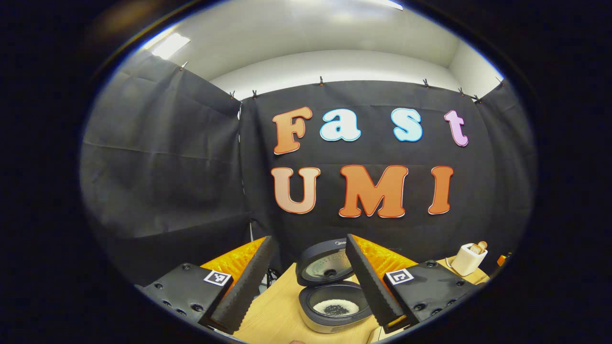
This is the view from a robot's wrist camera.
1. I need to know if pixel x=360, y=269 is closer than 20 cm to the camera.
Yes
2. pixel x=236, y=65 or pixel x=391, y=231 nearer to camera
Pixel x=391, y=231
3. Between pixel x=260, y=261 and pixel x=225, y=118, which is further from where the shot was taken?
Pixel x=225, y=118
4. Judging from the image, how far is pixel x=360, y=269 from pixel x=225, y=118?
112.5 cm
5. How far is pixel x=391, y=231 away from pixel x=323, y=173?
53.8 cm
